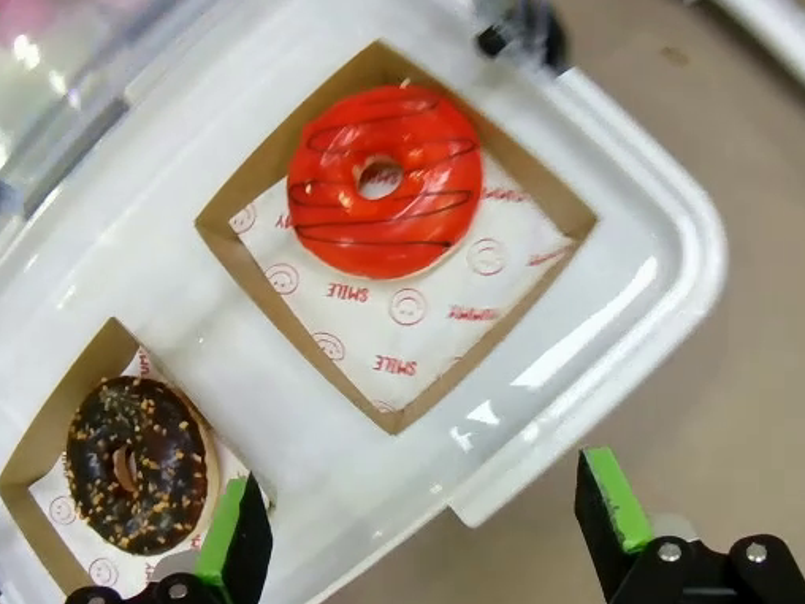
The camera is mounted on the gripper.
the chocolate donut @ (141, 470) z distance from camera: 9.5 inches.
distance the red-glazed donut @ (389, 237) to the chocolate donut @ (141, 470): 6.2 inches.
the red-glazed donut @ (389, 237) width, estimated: 3.4 inches.
